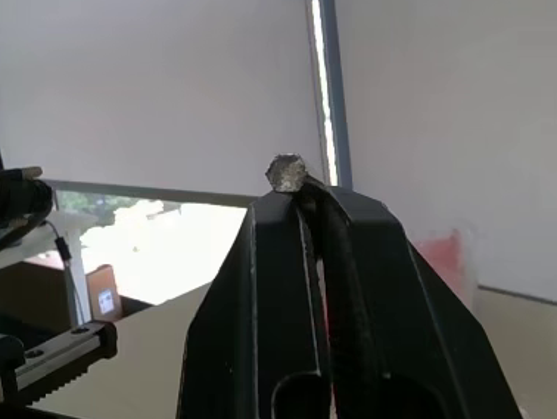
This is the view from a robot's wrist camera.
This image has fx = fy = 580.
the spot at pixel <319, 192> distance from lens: 91 millimeters
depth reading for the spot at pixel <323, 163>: 1041 millimeters
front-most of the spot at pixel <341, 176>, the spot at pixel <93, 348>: the spot at pixel <93, 348>
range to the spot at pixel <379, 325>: 66 millimeters
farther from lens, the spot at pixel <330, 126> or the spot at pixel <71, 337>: the spot at pixel <330, 126>
